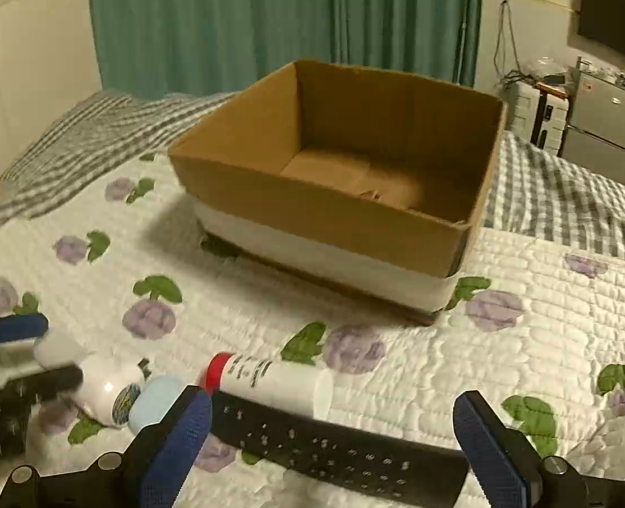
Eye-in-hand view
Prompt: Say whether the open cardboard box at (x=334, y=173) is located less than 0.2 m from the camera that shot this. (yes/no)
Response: No.

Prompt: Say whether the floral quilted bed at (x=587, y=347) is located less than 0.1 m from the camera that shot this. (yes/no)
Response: No.

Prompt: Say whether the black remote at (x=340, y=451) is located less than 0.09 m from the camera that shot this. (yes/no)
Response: No.

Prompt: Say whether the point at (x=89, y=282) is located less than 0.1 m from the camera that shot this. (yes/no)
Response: No.

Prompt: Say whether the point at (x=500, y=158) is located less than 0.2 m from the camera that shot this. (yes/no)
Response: No.

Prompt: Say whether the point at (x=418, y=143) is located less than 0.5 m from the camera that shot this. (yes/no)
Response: Yes.

